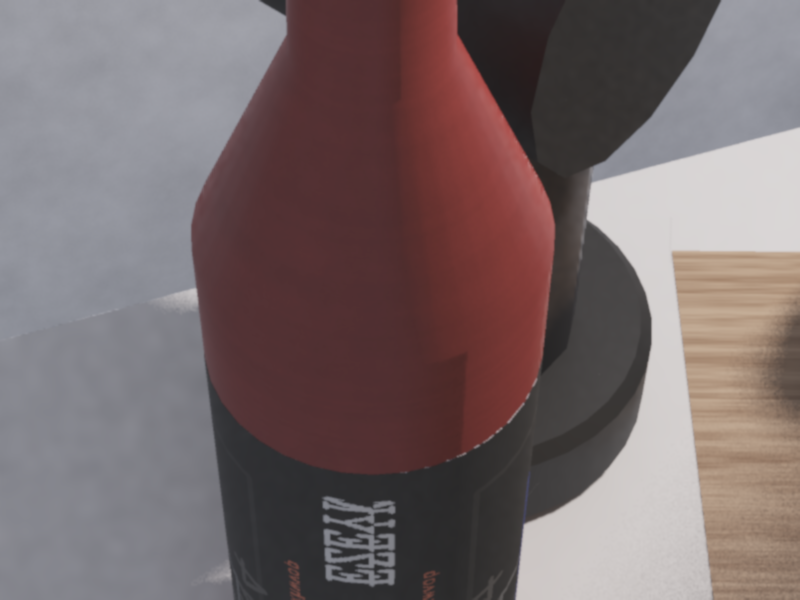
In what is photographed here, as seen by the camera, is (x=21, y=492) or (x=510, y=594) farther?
(x=21, y=492)

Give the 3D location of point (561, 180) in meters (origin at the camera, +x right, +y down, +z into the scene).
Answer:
(0.043, -0.032, 0.479)

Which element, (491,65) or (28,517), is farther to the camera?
(28,517)

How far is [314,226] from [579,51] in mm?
96

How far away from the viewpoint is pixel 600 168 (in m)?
1.187

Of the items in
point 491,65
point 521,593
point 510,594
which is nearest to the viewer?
point 491,65

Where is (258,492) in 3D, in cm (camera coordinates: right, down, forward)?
(-3.2, 4.3, 40.6)

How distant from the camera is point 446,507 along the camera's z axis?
0.399m

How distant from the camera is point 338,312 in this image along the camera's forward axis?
35.0 cm

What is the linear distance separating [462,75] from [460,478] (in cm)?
9.6

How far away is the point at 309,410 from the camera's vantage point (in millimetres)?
369

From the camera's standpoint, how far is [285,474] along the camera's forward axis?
0.391 metres

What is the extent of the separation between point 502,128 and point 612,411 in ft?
0.651

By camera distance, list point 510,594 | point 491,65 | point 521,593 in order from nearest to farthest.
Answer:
1. point 491,65
2. point 510,594
3. point 521,593

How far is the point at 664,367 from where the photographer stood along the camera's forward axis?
1.940 ft

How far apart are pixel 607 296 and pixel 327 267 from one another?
232mm

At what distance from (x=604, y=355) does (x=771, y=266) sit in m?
0.099

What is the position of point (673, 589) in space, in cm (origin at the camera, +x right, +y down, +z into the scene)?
(8.1, 8.6, 53.8)

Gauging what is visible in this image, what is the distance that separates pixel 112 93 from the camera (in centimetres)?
99.1

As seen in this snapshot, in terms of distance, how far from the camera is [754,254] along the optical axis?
2.041ft

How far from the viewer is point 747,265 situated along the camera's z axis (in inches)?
24.37

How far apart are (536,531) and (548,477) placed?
0.073 feet
